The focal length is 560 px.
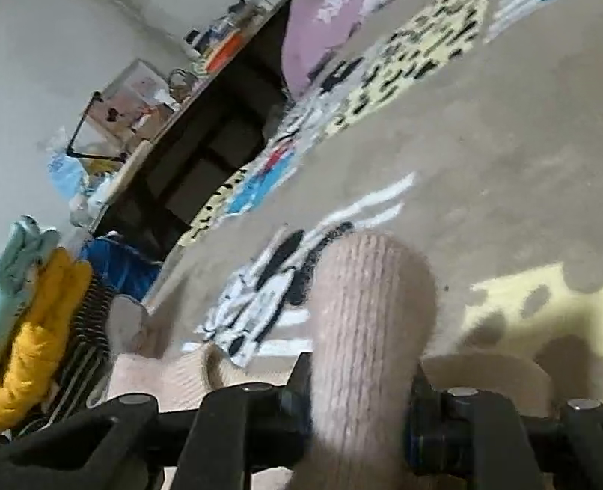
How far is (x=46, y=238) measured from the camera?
634mm

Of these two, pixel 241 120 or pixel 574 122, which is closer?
pixel 574 122

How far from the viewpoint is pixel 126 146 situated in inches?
76.25

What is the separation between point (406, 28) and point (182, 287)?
0.473 meters

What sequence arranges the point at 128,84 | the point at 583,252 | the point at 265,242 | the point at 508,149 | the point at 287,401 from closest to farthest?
the point at 287,401 → the point at 583,252 → the point at 508,149 → the point at 265,242 → the point at 128,84

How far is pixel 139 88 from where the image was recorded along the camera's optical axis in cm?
204.3

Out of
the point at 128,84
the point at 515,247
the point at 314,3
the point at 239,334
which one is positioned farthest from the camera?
the point at 128,84

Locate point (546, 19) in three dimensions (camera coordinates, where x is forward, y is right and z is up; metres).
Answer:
(0.321, 0.159, 0.150)

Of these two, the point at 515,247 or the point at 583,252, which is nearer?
the point at 583,252

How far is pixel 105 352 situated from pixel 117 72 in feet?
5.894

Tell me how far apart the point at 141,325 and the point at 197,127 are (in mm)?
1560

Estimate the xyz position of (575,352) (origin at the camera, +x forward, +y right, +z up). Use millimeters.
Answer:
(146, 79, -32)

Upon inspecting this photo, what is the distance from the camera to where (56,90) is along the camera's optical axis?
1942 millimetres

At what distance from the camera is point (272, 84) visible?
2.120 meters

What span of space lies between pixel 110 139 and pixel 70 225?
1.171 feet

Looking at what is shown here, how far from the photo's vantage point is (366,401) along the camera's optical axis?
0.094 metres

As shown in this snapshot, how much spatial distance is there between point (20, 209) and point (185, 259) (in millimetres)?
1194

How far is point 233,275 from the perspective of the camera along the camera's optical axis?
56.5 centimetres

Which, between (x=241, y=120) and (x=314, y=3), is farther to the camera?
(x=241, y=120)

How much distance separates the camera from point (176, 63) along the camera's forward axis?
2.216 m

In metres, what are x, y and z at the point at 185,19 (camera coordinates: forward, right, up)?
(2.076, -0.483, 0.899)

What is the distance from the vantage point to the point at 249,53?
6.571 feet

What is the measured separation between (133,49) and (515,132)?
218.9cm
